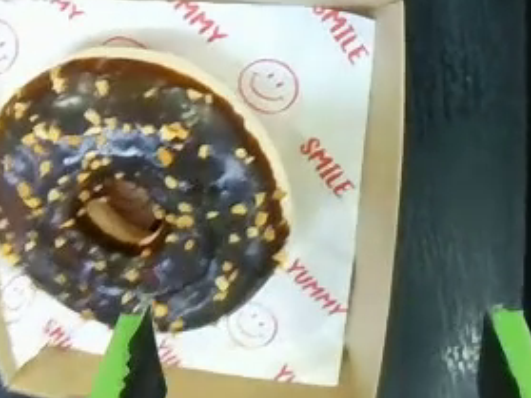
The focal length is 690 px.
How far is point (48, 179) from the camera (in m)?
0.187
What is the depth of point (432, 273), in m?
0.231
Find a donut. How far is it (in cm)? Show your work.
Pixel: (172, 210)
Edge pixels: (12, 95), (258, 287)
Apparent span = √((258 − 12)² + (287 − 95)²) = 312 px
Actual span ≈ 9.3 cm
Depth = focal length × actual span ÷ apparent span = 690 × 9.3 ÷ 312 = 20.6 cm
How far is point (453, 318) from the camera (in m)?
0.238
